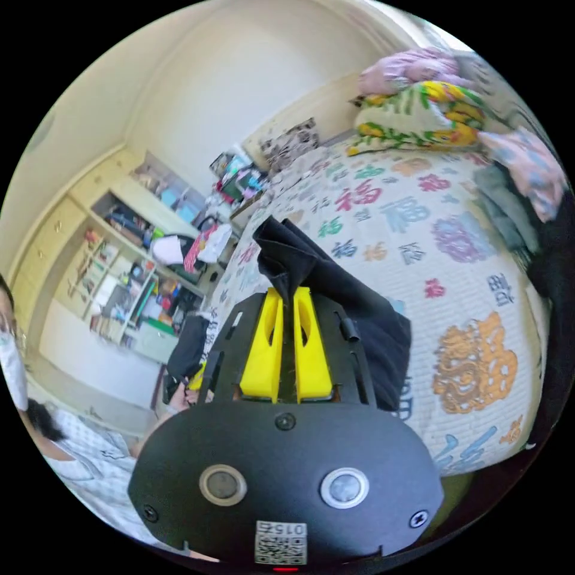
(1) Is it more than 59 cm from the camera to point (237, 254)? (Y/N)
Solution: Y
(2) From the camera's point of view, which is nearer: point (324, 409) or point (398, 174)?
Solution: Point (324, 409), it seems.
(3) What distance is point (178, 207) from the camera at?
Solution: About 247.3 cm.
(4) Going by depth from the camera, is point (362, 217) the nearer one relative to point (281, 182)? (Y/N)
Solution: Y
